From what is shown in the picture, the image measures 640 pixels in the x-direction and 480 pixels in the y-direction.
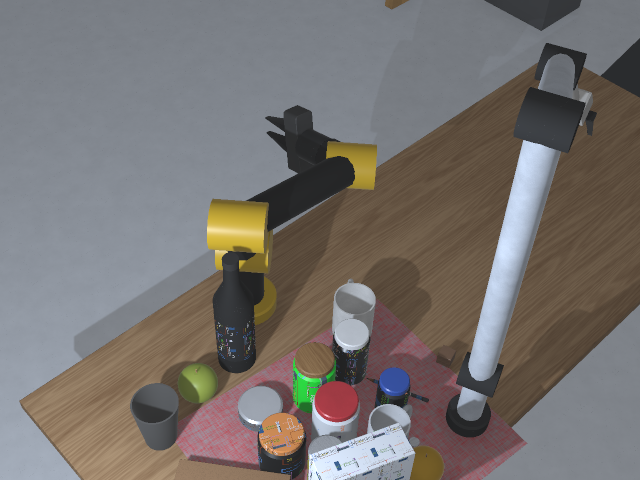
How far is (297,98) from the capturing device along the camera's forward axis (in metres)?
3.383

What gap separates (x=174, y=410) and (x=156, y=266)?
4.048ft

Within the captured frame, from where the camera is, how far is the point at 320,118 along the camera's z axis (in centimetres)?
330.6

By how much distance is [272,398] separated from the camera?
1.655 meters

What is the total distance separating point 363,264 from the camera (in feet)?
6.354

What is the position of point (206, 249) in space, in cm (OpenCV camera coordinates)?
(-36.9, 3.1, 284.0)

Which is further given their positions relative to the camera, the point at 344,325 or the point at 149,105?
the point at 149,105

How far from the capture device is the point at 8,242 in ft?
9.304

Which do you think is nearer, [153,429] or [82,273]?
[153,429]

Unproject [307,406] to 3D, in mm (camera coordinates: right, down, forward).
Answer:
(-24, 315, 1653)

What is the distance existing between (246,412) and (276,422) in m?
0.111

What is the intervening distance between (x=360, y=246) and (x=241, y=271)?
356 mm

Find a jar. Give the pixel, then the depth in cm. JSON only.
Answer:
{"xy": [335, 411], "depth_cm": 152.0}

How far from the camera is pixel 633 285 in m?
1.918

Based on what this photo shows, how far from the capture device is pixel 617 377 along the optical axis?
2550mm

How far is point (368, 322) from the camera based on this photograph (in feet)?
5.735

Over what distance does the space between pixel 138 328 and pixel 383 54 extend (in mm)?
2125

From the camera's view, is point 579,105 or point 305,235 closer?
point 579,105
